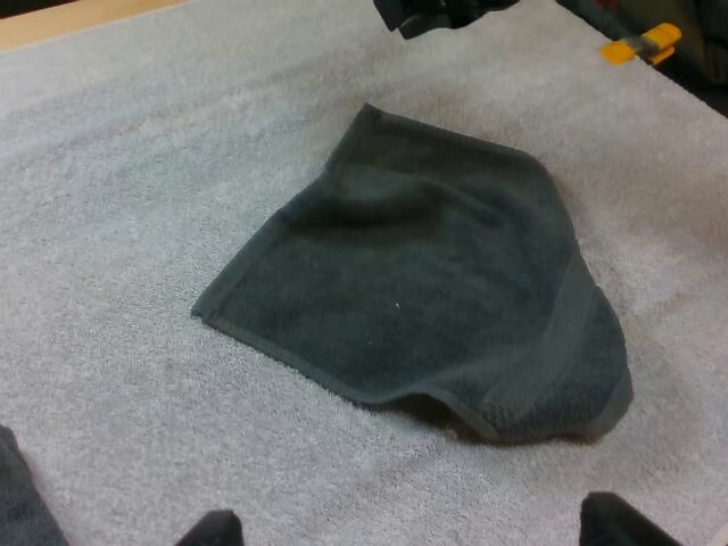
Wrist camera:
[request] Not the length, the width: how wide is the spread towel at (422, 283) in inches? Number only.
[reply] 9.2
[request] I need the actual distance from the crumpled towel at (13, 496) to the spread towel at (422, 283), not the on-screen one. (in inches) Number only.
[reply] 9.9
[request] How much distance separates the camera from the spread towel at (422, 283) in inches? Number only.
[reply] 17.5
